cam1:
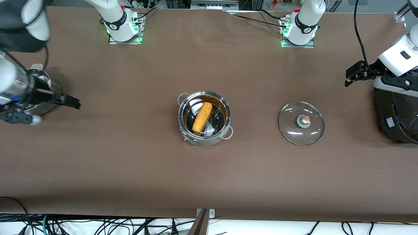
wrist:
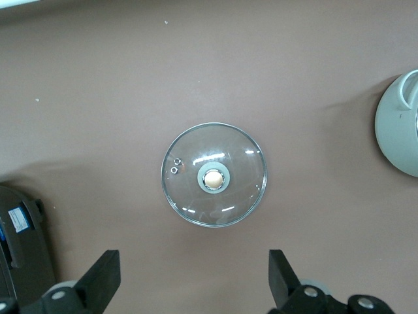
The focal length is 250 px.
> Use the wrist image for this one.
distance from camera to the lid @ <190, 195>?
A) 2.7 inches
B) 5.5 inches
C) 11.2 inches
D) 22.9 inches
D) 22.9 inches
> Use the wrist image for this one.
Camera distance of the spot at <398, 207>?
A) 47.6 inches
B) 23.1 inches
B) 23.1 inches
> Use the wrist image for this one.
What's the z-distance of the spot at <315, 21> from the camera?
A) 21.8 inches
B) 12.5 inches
A) 21.8 inches
